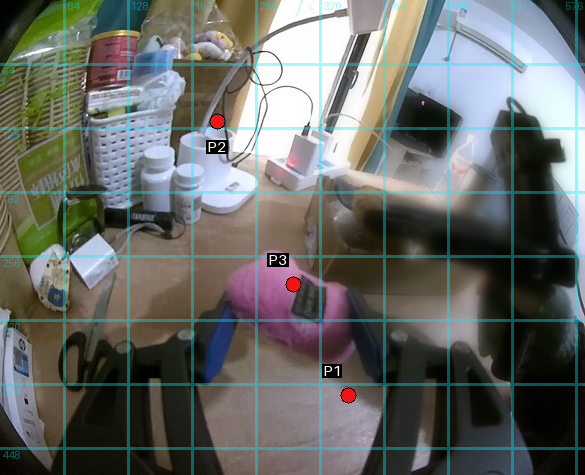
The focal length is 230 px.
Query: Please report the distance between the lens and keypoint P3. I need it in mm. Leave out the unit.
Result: 106
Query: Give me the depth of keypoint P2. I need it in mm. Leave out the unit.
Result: 303
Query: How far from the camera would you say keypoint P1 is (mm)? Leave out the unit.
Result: 146
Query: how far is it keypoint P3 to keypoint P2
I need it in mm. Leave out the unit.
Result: 304
